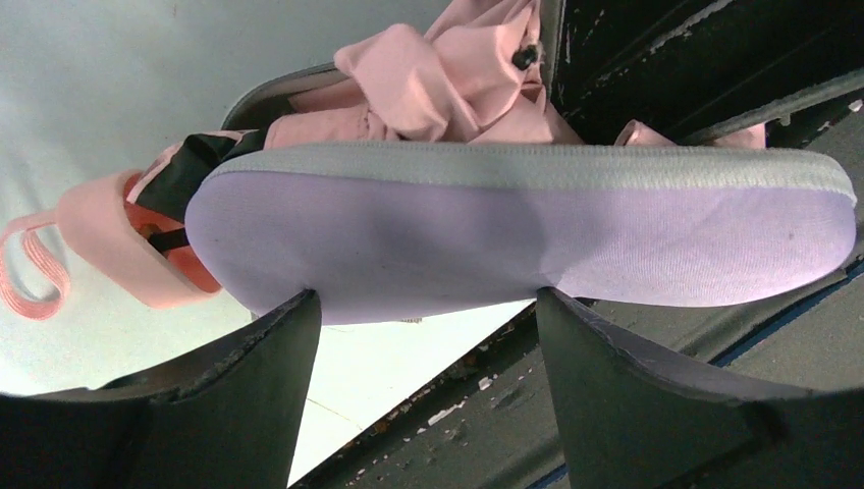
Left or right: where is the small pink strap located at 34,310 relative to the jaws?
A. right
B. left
B.

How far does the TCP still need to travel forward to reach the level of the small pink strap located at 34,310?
16 millimeters

